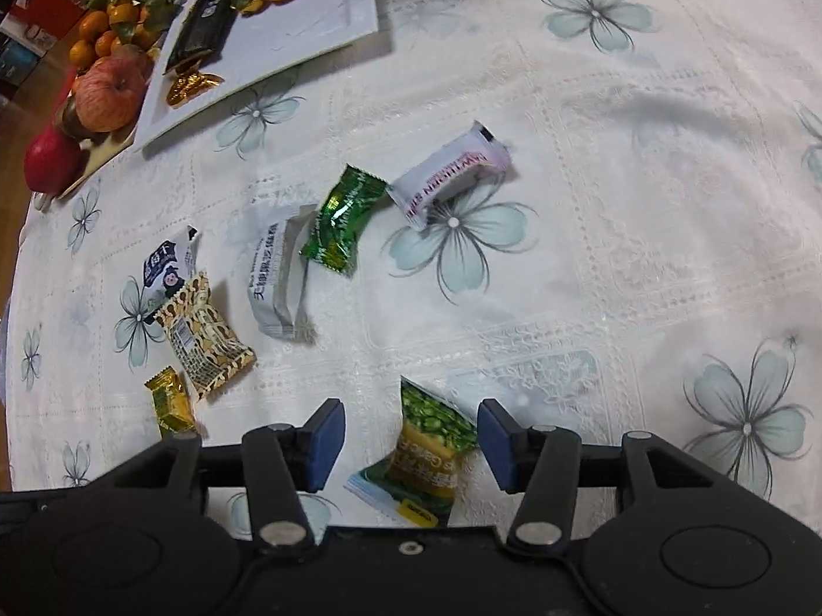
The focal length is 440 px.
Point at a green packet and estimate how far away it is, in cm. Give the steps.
Location: (340, 221)
Opposite edges: (325, 265), (363, 171)
Span in the image = sqrt((363 - 325)^2 + (265 - 171)^2) = 101 px
Real span: about 5.6 cm
Depth = focal length * real span / span in the image = 440 * 5.6 / 101 = 24.4 cm
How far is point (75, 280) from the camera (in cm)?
34.3
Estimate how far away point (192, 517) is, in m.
0.06
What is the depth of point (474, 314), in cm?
21.0
